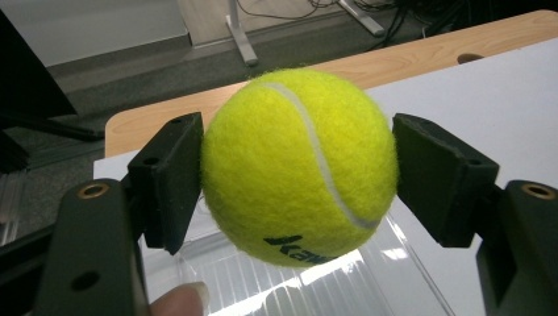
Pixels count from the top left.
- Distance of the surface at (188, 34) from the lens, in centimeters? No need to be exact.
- about 166 cm
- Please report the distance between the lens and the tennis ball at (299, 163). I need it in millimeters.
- about 65 mm
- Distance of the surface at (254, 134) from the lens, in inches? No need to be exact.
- about 3 in
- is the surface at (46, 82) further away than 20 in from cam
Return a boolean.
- true
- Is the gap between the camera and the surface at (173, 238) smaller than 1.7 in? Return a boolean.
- false
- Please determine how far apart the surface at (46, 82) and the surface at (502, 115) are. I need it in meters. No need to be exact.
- about 1.33 m
